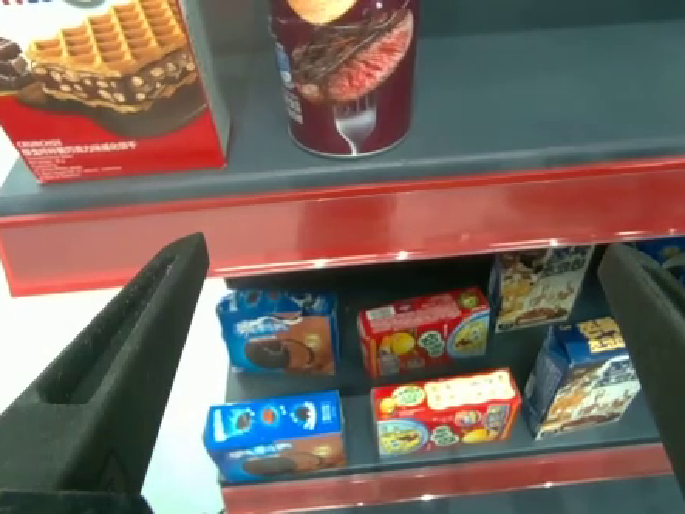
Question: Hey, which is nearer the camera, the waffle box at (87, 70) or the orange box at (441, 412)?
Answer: the waffle box

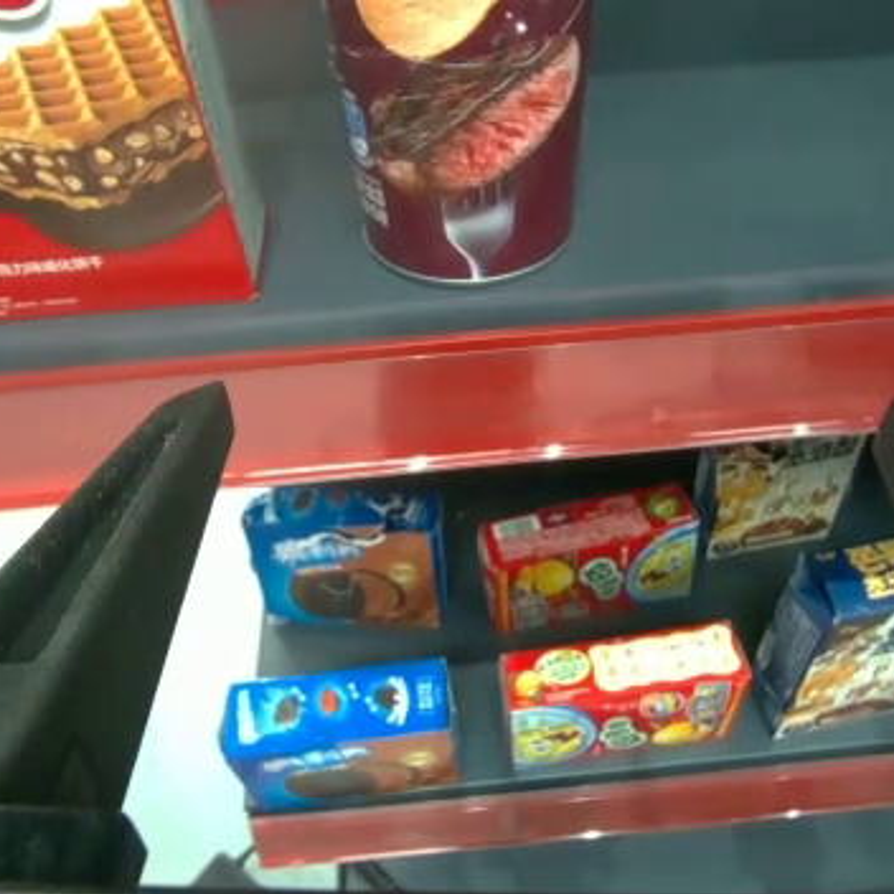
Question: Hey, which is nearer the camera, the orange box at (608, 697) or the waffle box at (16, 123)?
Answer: the waffle box

